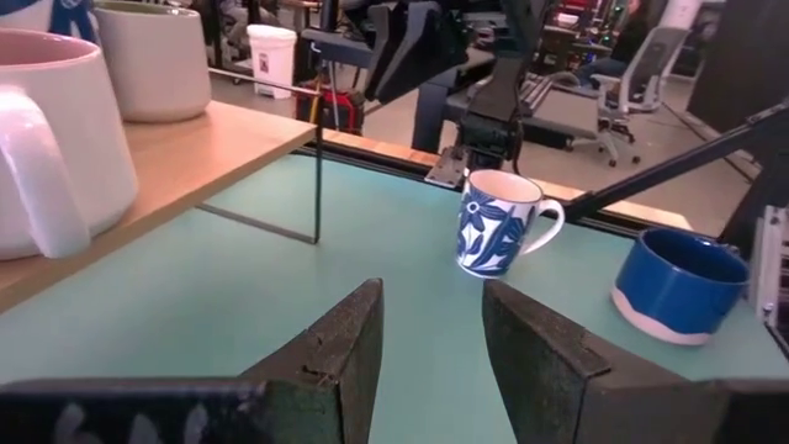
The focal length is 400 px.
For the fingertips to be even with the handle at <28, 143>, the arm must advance 44 mm.
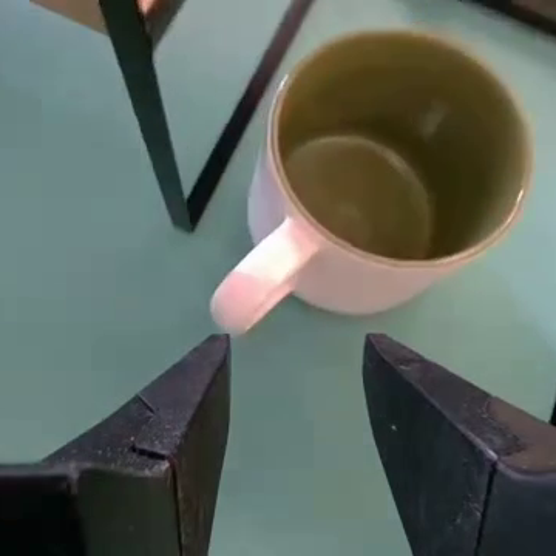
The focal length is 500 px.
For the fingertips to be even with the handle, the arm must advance 66 mm.
